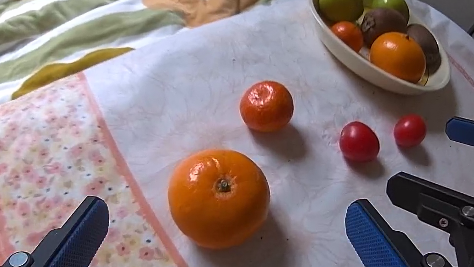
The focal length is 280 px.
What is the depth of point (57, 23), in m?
0.516
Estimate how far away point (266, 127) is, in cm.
20.0
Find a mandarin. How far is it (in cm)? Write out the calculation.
Pixel: (267, 106)
Edge pixels: (244, 121), (290, 92)
Size in pixels = √((290 − 244)² + (121 − 92)²) = 54 px
True size ≈ 3.9 cm
Depth = focal length × true size ÷ size in pixels = 280 × 3.9 ÷ 54 = 20.2 cm
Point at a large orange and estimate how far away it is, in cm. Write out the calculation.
Pixel: (218, 199)
Edge pixels: (169, 208), (269, 188)
Size in pixels = √((269 − 169)² + (208 − 188)²) = 102 px
True size ≈ 5.5 cm
Depth = focal length × true size ÷ size in pixels = 280 × 5.5 ÷ 102 = 15.1 cm
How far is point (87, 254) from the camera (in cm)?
8.5
